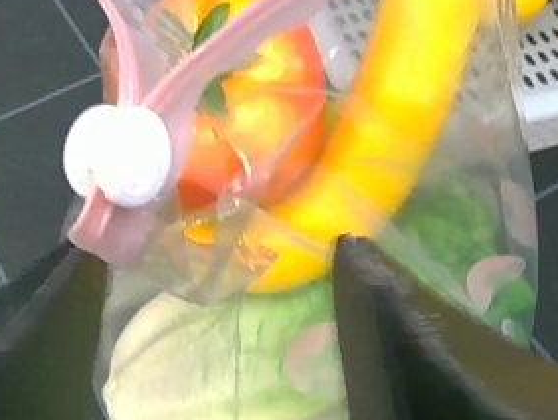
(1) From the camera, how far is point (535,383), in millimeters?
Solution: 79
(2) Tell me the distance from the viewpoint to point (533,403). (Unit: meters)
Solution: 0.071
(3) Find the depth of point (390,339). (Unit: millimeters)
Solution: 100
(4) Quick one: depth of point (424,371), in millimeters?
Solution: 87
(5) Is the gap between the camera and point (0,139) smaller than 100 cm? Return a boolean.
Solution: True
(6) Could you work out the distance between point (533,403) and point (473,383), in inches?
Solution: 0.3
